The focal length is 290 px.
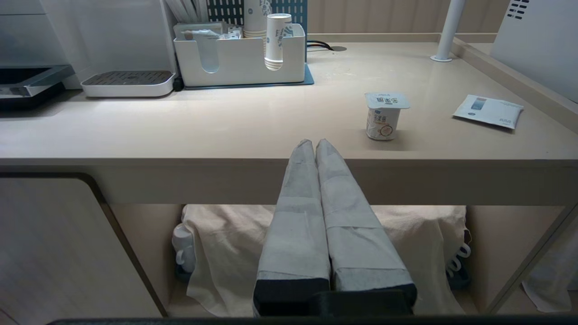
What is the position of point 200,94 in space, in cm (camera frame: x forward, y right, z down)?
(64.1, -19.1, -15.7)

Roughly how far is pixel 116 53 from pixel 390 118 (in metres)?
0.614

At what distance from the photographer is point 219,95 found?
0.639 metres

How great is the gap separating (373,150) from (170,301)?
66.0cm

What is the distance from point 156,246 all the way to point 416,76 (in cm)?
75.0

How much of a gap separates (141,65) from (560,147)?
0.826 meters

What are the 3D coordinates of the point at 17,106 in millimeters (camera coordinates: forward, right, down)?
(591, -543, -121)

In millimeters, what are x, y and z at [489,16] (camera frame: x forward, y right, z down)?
(932, 644, -481)

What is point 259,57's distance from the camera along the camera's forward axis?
2.100 ft

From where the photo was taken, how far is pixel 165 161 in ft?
1.467

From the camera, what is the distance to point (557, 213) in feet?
1.699

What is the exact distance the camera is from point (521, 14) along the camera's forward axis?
0.656 meters

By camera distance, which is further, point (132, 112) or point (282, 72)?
point (282, 72)

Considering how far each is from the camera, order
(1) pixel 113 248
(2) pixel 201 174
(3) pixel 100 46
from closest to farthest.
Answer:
(2) pixel 201 174, (1) pixel 113 248, (3) pixel 100 46

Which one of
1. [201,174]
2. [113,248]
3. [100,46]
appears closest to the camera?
[201,174]

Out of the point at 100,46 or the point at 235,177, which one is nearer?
the point at 235,177

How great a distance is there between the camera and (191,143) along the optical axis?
47.9 centimetres

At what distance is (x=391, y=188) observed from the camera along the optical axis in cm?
47.2

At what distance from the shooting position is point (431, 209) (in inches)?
28.46

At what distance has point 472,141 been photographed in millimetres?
473

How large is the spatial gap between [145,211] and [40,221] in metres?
0.177

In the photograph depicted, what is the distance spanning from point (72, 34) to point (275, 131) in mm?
499

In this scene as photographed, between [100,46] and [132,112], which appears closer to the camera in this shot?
[132,112]
